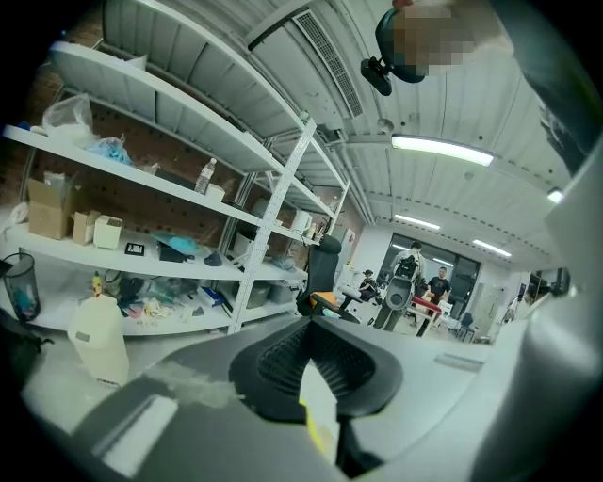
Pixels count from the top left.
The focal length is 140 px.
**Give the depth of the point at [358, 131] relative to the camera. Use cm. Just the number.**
172.3

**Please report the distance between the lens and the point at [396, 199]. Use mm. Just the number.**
2929

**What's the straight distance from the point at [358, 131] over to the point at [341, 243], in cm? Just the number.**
180.4

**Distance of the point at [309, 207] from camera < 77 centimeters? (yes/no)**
No

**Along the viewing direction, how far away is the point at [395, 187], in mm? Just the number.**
2657

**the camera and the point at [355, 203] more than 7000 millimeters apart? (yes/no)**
No

